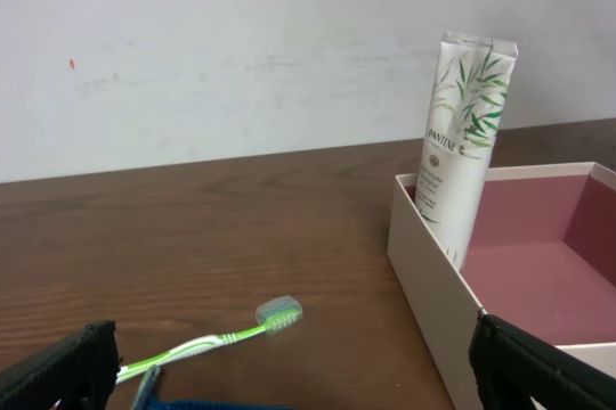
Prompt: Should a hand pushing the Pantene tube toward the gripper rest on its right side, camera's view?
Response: Yes

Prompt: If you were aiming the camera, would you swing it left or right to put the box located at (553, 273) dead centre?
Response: Right

